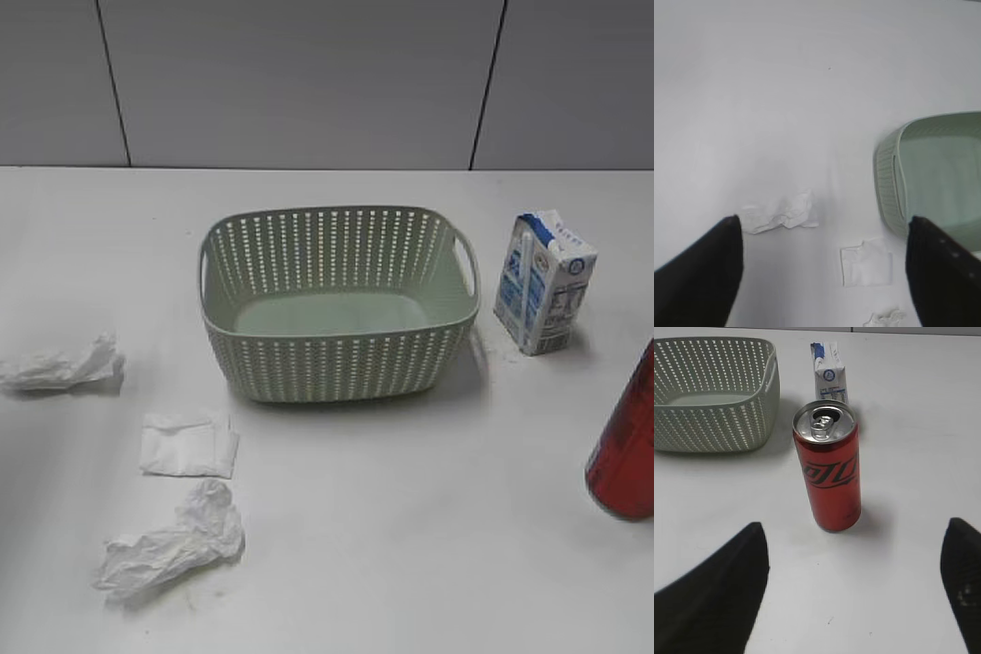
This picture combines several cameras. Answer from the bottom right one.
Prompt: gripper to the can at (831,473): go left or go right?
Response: left

